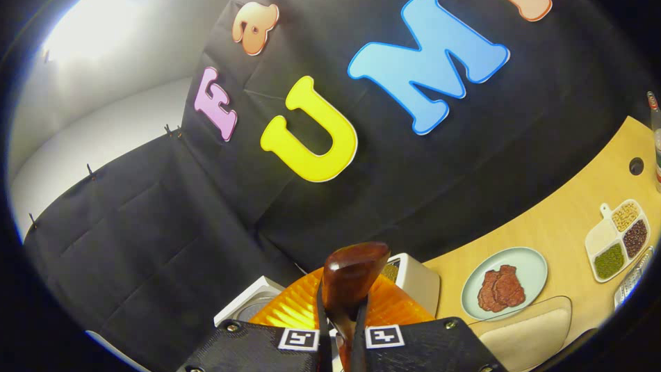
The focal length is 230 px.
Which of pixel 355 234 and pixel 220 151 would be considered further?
pixel 220 151

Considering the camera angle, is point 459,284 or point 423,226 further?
point 423,226

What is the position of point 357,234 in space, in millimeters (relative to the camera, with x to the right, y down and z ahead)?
(91, 190, 743)

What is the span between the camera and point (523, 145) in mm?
379

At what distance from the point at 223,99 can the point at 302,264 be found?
2.856 ft

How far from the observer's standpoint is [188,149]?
2.937 feet

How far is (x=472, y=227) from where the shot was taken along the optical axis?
0.545m

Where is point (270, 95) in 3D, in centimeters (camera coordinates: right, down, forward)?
(-19.7, -32.4, 64.2)

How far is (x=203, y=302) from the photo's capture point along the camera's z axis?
920 millimetres

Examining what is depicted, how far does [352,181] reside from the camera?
2.144 ft

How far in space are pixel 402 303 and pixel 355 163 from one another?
0.549m

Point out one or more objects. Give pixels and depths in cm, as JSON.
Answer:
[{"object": "wooden spoon", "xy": [347, 279], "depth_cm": 8.6}]

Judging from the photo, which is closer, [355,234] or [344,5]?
[344,5]

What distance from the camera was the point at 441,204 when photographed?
0.559 metres

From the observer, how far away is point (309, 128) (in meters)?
0.636

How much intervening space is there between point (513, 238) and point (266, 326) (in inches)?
23.12

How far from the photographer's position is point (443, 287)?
0.484 meters

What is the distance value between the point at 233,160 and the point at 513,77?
0.988 metres
